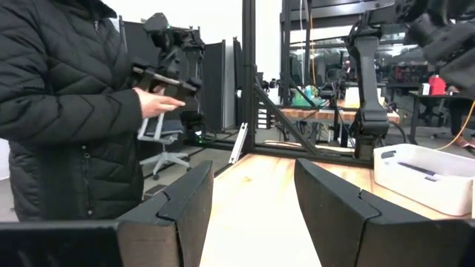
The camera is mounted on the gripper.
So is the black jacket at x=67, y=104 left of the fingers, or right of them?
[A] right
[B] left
[B] left
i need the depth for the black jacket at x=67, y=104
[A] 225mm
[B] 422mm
[B] 422mm
